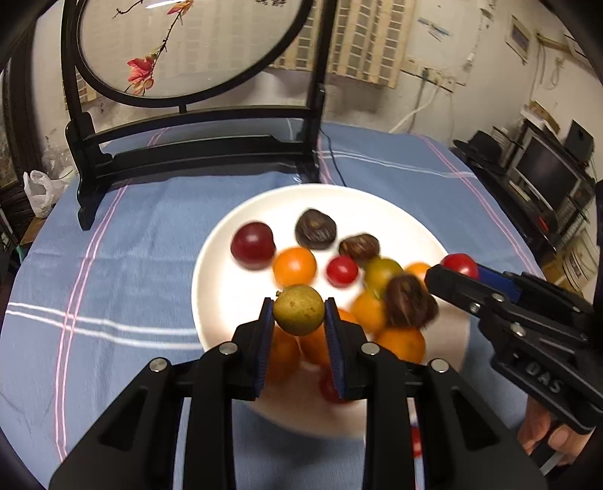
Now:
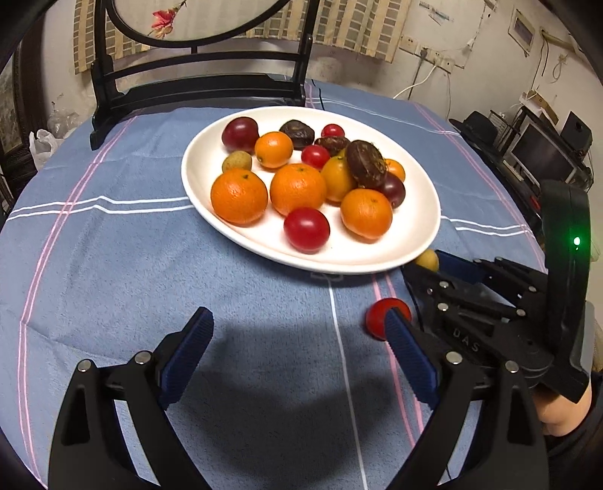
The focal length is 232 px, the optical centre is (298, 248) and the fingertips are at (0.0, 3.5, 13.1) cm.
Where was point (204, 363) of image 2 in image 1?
out of view
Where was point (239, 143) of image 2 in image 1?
[252, 256]
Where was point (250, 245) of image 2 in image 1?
[284, 424]
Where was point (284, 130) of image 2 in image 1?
[302, 230]
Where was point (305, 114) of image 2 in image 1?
[322, 194]
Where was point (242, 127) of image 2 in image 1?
[254, 239]
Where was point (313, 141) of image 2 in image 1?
[336, 243]
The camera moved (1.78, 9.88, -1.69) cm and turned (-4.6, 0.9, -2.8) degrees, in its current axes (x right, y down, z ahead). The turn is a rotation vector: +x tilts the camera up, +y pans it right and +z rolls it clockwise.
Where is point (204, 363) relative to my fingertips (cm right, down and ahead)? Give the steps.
Match in image 1: out of view, so can't triangulate
Depth ≈ 12.1 cm
Right of the camera ≈ -5.8 cm
Down from the camera ≈ 7.0 cm
From the fingertips = (right, down, depth) − fingertips = (-5.8, 7.0, 12.1) − (0.0, 3.5, 13.1) = (-5.8, 3.5, -1.0) cm
Between the fingers? no
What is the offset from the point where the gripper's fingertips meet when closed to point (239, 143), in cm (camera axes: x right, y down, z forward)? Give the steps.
Match in image 1: (252, 256)
Lens distortion: too large to triangulate
Depth ≈ 21.4 cm
Right of the camera ≈ -5.9 cm
Down from the camera ≈ -10.7 cm
From the fingertips = (right, down, depth) − fingertips = (-5.9, -10.7, 21.4) − (0.0, 3.5, 13.1) = (-5.9, -14.2, 8.3) cm
Between the fingers? no
